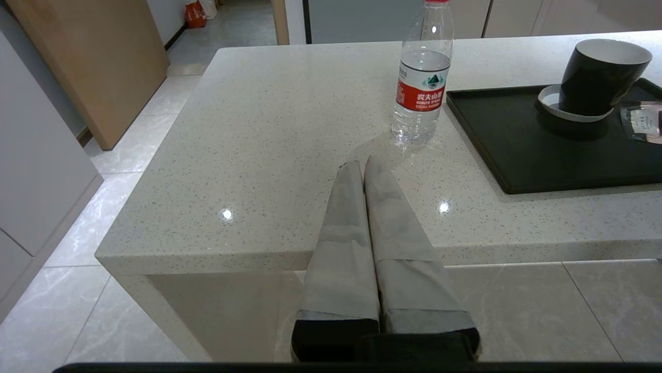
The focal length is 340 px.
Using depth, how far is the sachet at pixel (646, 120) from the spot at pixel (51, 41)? Around 2323 mm.
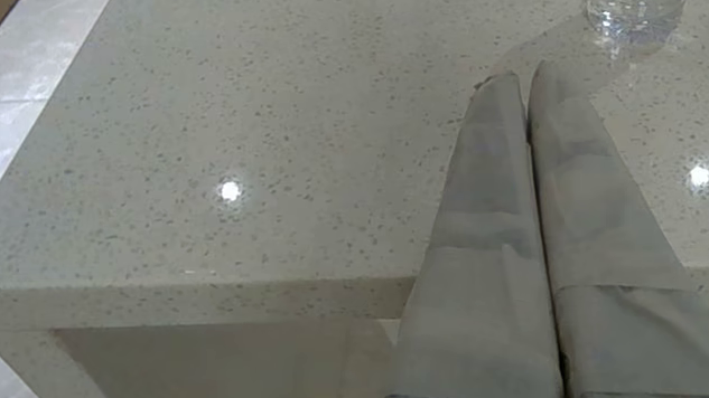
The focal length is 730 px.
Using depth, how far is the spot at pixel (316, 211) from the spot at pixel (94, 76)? Around 207 mm.
